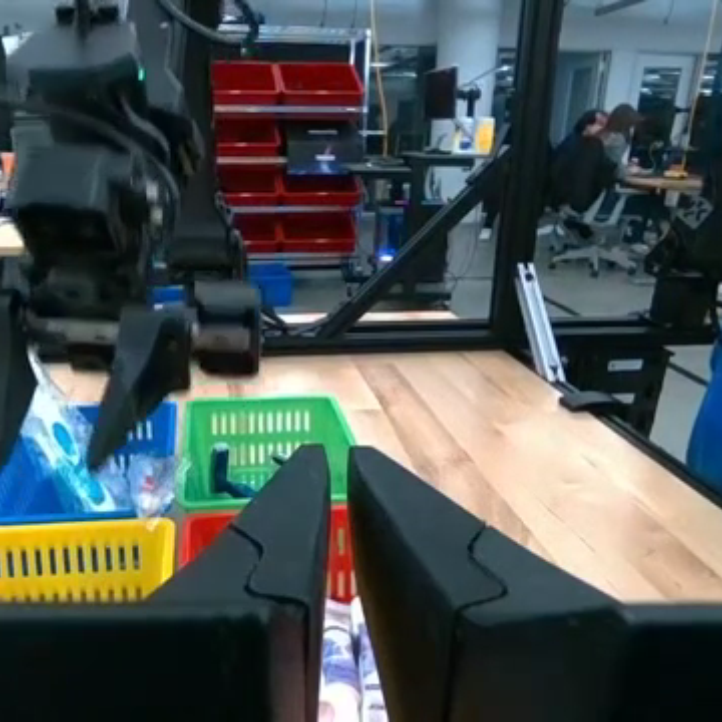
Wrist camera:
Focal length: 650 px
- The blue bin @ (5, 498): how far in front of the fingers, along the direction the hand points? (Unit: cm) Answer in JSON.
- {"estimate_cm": 23.3}
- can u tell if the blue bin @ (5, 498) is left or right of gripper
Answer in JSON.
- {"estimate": "left"}
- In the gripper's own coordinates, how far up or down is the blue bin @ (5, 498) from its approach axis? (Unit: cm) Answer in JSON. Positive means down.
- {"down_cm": 14.6}
